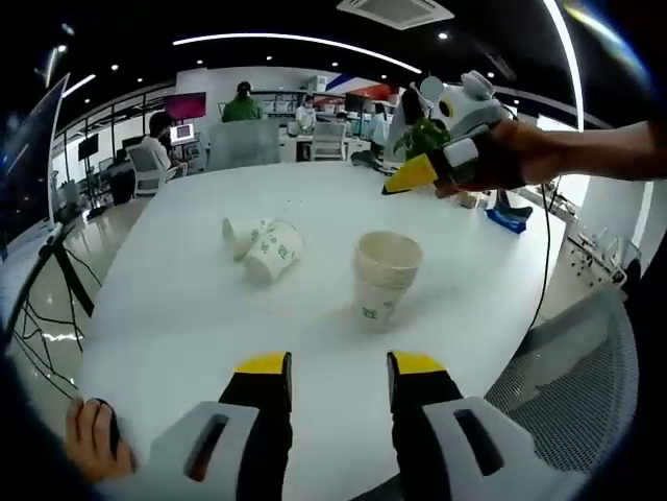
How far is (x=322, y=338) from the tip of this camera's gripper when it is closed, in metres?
0.136

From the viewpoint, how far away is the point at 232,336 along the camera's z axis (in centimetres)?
23.2

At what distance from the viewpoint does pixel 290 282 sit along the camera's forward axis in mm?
327

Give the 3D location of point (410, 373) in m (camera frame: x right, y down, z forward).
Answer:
(0.031, 0.054, 0.083)

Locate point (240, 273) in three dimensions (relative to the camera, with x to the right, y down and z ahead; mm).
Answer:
(-160, 37, 330)

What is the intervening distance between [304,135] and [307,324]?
335.1 centimetres

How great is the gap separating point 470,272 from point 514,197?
4.380 ft

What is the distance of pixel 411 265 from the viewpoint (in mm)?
235

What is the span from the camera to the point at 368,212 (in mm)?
585

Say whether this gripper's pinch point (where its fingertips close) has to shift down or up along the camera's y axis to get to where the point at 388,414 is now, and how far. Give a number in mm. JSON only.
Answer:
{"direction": "down", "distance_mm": 111}

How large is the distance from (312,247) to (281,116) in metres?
4.752

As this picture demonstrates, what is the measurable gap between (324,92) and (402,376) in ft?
17.844

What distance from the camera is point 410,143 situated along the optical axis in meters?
0.773

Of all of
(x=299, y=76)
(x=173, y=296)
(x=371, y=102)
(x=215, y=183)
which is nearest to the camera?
(x=173, y=296)

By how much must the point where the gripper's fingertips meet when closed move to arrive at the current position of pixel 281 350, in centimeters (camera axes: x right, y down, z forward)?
(-6.3, 6.3, 10.3)

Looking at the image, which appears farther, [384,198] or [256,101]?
[256,101]

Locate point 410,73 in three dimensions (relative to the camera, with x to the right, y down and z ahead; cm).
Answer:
(185.7, -465.3, 417.3)

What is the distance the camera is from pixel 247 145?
113.2 cm

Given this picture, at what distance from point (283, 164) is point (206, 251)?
82.3 centimetres

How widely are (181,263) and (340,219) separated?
36.8 centimetres

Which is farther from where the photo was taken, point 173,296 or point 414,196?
point 414,196

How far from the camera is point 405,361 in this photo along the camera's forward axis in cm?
9.4

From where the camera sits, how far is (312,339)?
0.245m

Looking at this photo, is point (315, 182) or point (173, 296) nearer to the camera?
point (173, 296)

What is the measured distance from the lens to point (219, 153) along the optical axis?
1069mm

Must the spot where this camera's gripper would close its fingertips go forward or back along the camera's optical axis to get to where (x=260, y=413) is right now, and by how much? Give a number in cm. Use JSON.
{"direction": "back", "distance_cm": 6.9}

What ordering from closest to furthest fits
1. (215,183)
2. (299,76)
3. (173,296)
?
(173,296)
(215,183)
(299,76)
